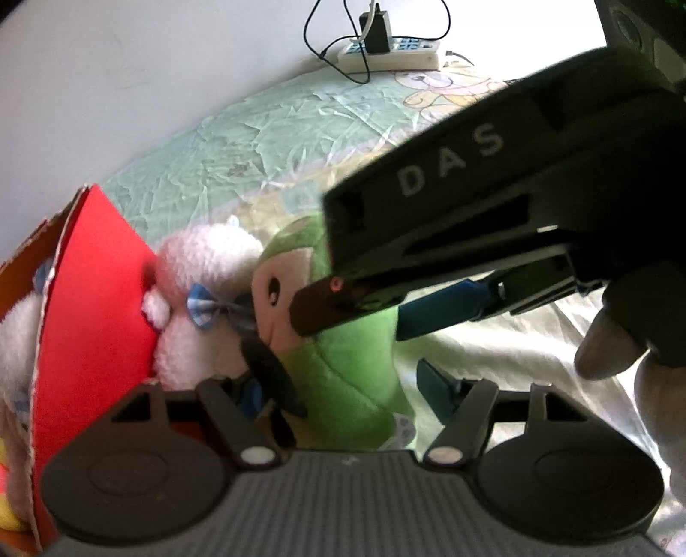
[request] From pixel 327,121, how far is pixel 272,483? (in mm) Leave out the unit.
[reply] 367
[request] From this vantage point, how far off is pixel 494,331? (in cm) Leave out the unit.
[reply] 17.3
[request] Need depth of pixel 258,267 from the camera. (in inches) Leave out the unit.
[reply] 5.6
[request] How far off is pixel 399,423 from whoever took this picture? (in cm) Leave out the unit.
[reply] 11.9
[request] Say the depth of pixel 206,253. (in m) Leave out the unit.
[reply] 0.156
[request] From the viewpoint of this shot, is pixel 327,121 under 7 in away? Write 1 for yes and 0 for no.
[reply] 0
